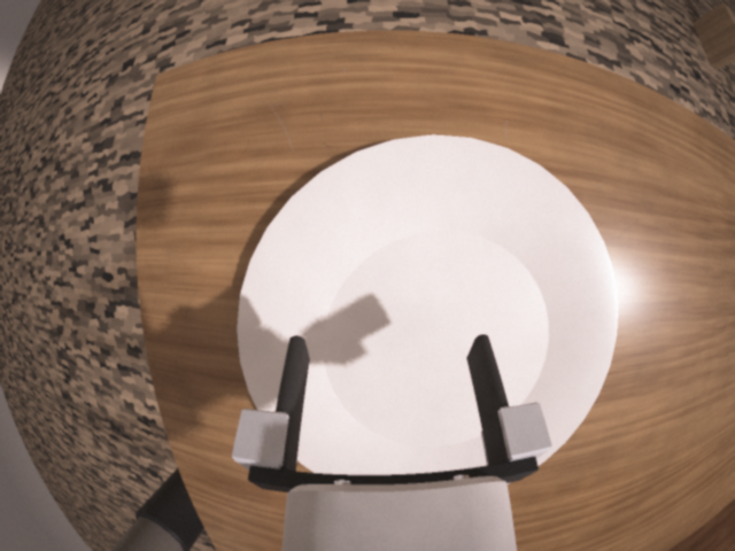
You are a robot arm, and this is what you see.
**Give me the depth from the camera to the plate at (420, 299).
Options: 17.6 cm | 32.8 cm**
17.6 cm

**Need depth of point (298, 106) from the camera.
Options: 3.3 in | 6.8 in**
6.8 in

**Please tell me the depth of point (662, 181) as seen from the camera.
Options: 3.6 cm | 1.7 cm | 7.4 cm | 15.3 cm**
15.3 cm

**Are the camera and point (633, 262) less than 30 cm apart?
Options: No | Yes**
Yes

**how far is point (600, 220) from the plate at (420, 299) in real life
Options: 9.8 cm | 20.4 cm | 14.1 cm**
14.1 cm

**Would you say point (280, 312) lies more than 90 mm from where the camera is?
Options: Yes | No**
Yes

